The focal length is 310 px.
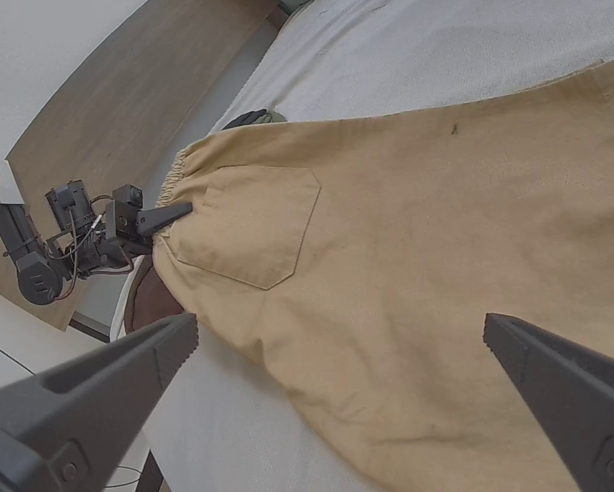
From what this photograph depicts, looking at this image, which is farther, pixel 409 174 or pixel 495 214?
pixel 409 174

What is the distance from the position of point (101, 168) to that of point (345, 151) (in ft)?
2.850

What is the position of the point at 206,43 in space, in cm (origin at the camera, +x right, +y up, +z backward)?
(-39.9, 72.9, -97.2)

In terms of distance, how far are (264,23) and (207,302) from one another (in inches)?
50.32

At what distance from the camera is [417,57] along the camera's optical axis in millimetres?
316

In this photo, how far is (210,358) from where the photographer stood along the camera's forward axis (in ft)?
1.213

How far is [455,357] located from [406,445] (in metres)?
0.055

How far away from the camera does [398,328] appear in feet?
0.629

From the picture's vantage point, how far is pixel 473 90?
0.753 feet

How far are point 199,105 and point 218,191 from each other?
2.766ft

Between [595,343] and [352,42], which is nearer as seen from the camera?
[595,343]

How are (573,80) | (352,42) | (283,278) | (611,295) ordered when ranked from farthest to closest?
(352,42), (283,278), (573,80), (611,295)

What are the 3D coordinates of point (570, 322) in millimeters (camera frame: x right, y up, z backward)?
(129, -47, -127)

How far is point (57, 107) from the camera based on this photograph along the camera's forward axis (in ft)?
2.412

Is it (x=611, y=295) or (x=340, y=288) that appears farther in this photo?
(x=340, y=288)

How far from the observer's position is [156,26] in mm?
863

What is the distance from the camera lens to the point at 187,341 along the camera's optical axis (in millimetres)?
103

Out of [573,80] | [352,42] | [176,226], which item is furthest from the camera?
[352,42]

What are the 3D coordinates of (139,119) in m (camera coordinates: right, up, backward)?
(-0.548, 0.374, -0.876)

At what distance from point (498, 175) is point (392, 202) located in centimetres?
8.2

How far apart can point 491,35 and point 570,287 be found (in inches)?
10.33

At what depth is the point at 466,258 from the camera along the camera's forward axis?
179mm

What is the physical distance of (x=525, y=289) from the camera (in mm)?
148
